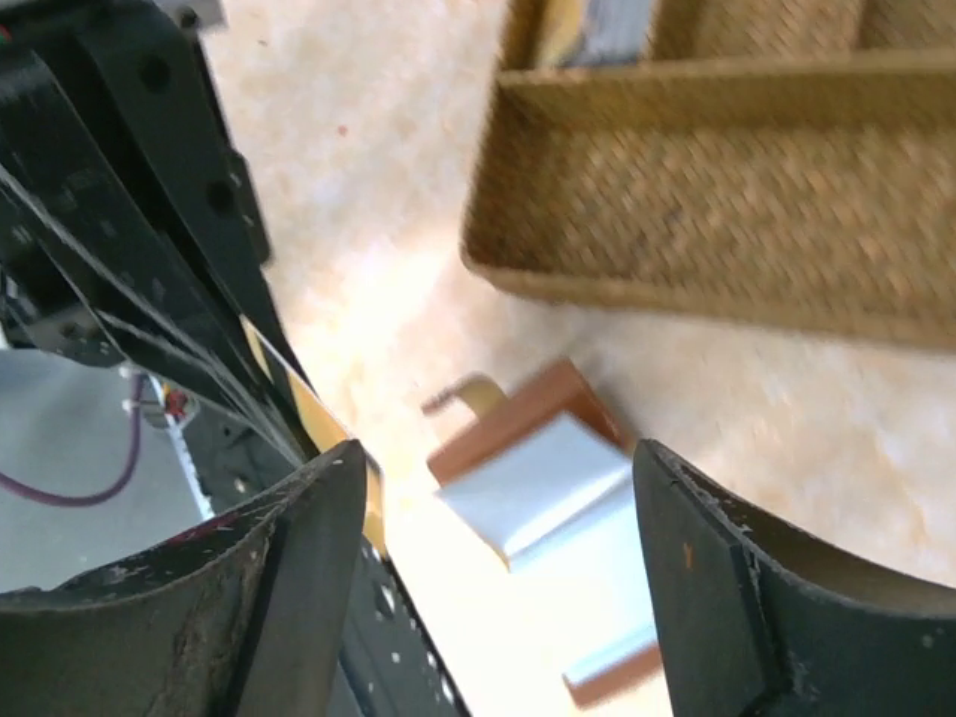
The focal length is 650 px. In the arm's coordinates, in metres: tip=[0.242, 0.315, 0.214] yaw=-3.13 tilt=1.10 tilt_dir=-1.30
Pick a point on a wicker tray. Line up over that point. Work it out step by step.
Wicker tray: at (849, 194)
Spot straight below the gripper: (687, 464)
Error right in the image ≈ 0.082 m
Error up in the image ≈ 0.124 m
Image right, in the arm's axes = (cos(yaw), sin(yaw)) = (cos(-3.13), sin(-3.13)) = (-1.000, -0.012)
Image up, in the arm's axes = (-sin(yaw), cos(yaw)) = (0.012, -1.000)
Move = error right × image right + error up × image up = 0.082 × (-1.000, -0.012) + 0.124 × (0.012, -1.000) = (-0.081, -0.125) m
Target = tip + move = (0.242, 0.315) + (-0.081, -0.125) = (0.161, 0.190) m
Distance to move = √((-0.081)² + (-0.125)²) = 0.149 m
Lined up before the move (within 0.02 m)? 0.149 ≥ 0.02, so no
